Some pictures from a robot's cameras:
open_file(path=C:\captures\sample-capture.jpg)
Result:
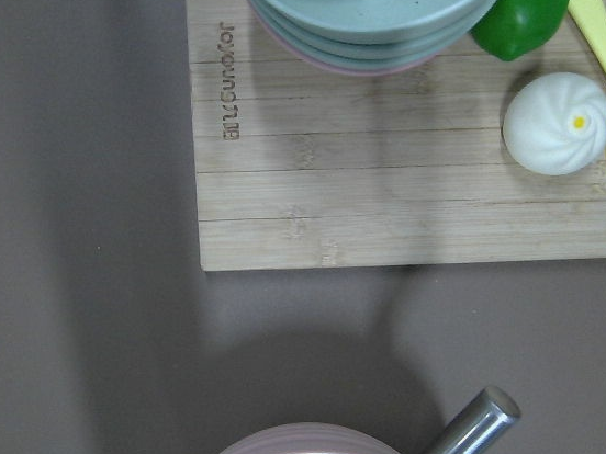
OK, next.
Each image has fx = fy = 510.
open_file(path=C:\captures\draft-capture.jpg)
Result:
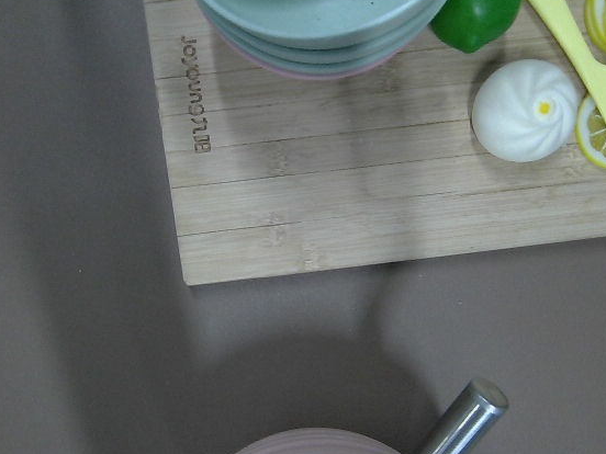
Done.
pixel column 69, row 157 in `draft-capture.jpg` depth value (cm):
33
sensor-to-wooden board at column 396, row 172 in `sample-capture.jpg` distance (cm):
33
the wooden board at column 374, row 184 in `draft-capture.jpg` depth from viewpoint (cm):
33
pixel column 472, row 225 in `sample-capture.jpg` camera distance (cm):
33
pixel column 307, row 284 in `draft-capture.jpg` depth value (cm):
35
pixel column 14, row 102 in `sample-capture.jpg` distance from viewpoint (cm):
32
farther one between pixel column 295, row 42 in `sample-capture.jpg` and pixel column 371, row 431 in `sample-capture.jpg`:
pixel column 371, row 431 in `sample-capture.jpg`
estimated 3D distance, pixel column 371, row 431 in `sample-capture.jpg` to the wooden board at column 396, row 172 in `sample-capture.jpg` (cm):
18
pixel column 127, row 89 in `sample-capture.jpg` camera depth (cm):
32
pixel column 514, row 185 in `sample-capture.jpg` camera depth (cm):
33
